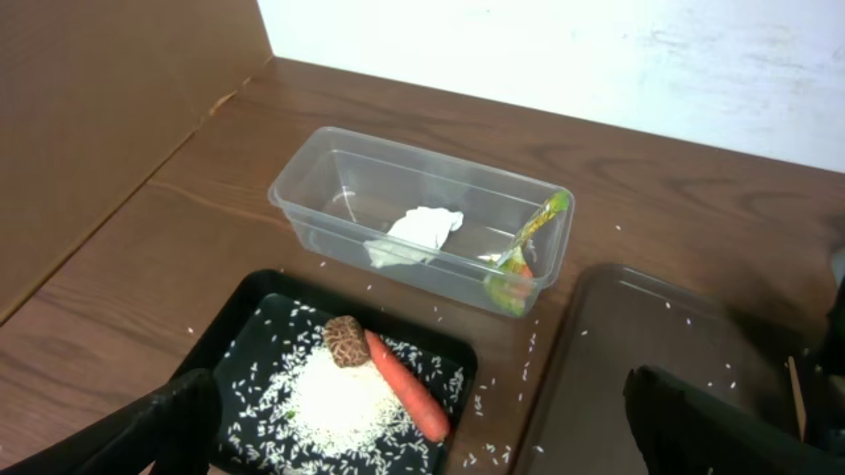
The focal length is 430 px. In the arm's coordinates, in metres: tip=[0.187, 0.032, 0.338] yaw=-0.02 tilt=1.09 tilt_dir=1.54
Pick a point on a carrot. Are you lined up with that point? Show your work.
Carrot: at (424, 409)
Spot straight below the gripper: below the image
Gap right in the image ≈ 0.005 m
Gap up in the image ≈ 0.078 m
Image right, in the arm's axes = (cos(yaw), sin(yaw)) = (cos(-0.02), sin(-0.02)) = (1.000, -0.020)
Image up, in the arm's axes = (-sin(yaw), cos(yaw)) = (0.020, 1.000)
Move = gap right · image right + gap up · image up = 0.005 · (1.000, -0.020) + 0.078 · (0.020, 1.000) = (0.007, 0.078) m
Goal = tip + move = (0.187, 0.032) + (0.007, 0.078) = (0.194, 0.110) m
Distance to move = √(0.007² + 0.078²) = 0.078 m
Lined up (within 0.02 m)? 0.078 ≥ 0.02, so no
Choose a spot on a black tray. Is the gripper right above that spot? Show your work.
Black tray: at (266, 296)
Spot straight below the gripper: below the image
Gap right in the image ≈ -0.177 m
Gap up in the image ≈ 0.208 m
Image right, in the arm's axes = (cos(yaw), sin(yaw)) = (cos(-0.02), sin(-0.02)) = (1.000, -0.020)
Image up, in the arm's axes = (-sin(yaw), cos(yaw)) = (0.020, 1.000)
Move = gap right · image right + gap up · image up = -0.177 · (1.000, -0.020) + 0.208 · (0.020, 1.000) = (-0.173, 0.212) m
Goal = tip + move = (0.187, 0.032) + (-0.173, 0.212) = (0.014, 0.244) m
Distance to move = √((-0.173)² + 0.212²) = 0.274 m
Lined up (within 0.02 m)? 0.274 ≥ 0.02, so no
